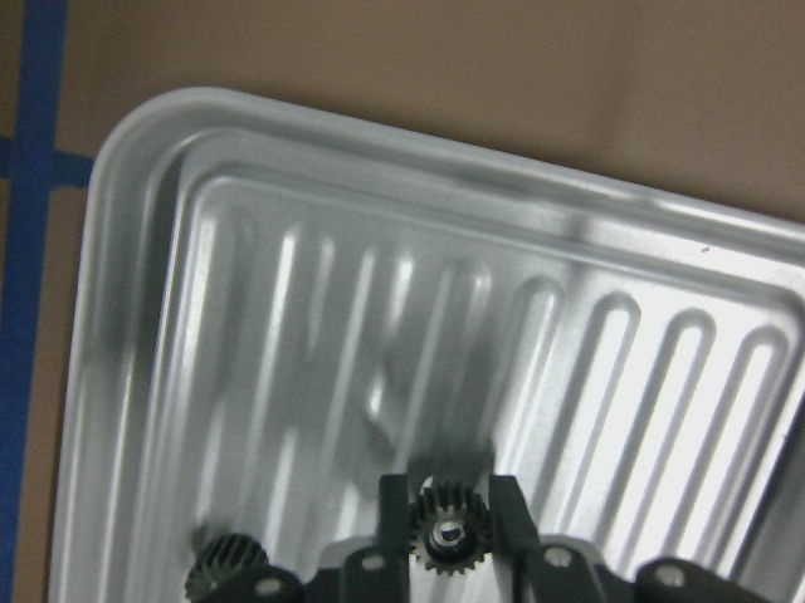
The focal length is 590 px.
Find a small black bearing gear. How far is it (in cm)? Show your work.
Location: (450, 528)
Edges: (450, 484), (450, 573)
Size in pixels = 573 - 484 = 89 px
Physical size ≈ 2.1 cm
Distance from the camera = focal length · physical size / size in pixels = 590 · 2.1 / 89 = 13.9 cm
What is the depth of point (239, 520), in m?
0.164
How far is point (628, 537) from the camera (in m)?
0.165
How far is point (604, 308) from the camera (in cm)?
15.1
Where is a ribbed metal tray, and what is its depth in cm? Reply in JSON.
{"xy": [393, 300], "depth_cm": 15.1}
